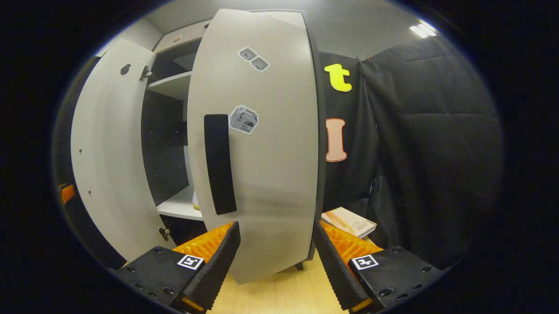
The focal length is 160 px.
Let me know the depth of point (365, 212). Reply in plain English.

The estimated depth of point (365, 212) from the camera is 89.5cm.

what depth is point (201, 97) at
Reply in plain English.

Point (201, 97) appears at a camera distance of 20.4cm.

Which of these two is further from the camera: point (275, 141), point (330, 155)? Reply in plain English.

Of point (275, 141) and point (330, 155), the one with the larger depth is point (330, 155).

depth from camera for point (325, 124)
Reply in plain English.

The scene depth at point (325, 124) is 31.1cm.

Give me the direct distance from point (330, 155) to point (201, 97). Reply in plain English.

The real-world distance between point (330, 155) and point (201, 97) is approximately 82.2cm.

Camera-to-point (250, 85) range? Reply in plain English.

Point (250, 85) sits 23.7cm from the camera.

